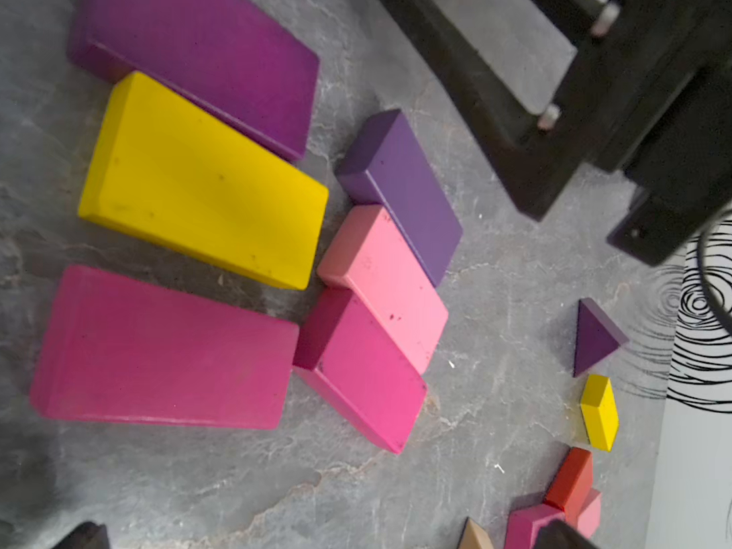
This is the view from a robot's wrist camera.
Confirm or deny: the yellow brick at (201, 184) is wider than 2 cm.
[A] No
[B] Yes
B

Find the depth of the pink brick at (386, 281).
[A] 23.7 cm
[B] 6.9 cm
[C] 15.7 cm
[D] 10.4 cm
C

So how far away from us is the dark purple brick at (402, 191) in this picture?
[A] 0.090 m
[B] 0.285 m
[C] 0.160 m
C

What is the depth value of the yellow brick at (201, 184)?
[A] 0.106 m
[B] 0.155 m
A

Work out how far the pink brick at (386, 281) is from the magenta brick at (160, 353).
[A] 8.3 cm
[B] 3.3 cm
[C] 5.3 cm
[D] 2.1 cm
A

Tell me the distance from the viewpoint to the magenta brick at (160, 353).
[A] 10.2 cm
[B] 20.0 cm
A

